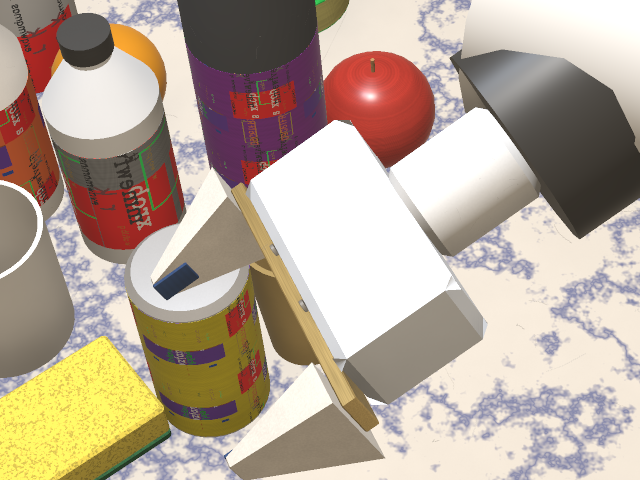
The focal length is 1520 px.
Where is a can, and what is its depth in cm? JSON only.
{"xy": [200, 344], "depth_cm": 79.3}
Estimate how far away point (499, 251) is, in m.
0.938
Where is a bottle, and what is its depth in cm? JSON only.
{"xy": [111, 140], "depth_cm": 86.4}
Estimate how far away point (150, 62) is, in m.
0.984
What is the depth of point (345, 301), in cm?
53.8
